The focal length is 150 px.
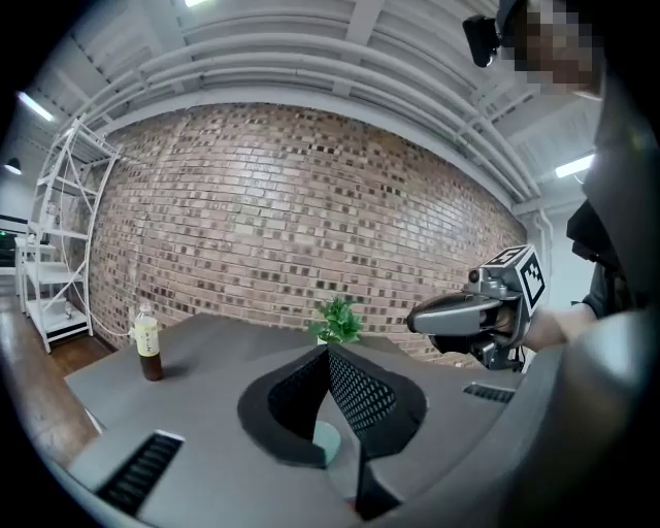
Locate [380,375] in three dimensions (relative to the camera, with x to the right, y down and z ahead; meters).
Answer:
(0.021, 0.046, 0.054)

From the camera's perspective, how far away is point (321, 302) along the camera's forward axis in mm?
900

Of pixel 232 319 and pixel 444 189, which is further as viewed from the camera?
pixel 444 189

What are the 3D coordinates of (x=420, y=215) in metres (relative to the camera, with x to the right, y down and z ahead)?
(0.683, -0.366, 1.047)

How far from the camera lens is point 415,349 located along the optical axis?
101.5cm

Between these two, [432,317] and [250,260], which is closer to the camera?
[432,317]

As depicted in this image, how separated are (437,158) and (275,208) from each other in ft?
4.977

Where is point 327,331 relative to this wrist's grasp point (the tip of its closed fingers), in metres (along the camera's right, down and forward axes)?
(-0.016, 0.223, 0.492)

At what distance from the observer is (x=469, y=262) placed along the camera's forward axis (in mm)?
1147

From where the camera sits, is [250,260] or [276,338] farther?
[250,260]

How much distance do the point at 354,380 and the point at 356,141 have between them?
133.8cm

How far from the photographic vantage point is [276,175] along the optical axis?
2.849 ft

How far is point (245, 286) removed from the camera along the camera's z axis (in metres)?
0.825

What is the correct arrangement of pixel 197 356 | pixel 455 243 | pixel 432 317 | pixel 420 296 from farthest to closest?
pixel 455 243, pixel 420 296, pixel 197 356, pixel 432 317

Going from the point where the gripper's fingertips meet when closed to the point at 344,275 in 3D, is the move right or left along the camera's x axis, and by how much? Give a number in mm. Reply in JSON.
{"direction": "right", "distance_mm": 86}

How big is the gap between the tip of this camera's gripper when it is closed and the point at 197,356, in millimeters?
614

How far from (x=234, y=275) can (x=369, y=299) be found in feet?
2.710

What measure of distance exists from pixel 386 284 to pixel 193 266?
1.215 m

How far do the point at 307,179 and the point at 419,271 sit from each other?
98.3 centimetres

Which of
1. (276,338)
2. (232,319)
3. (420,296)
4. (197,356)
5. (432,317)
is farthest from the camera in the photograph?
(420,296)

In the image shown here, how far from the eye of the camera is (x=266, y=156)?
858 mm

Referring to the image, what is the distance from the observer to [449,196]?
1.122 m

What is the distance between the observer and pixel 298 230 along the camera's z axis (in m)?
0.886

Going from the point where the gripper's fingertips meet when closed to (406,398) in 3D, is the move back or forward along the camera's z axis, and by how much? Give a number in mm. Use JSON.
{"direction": "back", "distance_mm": 69}

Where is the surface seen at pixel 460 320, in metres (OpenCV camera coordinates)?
(0.120, 0.052, 0.113)

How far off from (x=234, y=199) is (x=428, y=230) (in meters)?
1.354

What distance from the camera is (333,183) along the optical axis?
93.2 centimetres
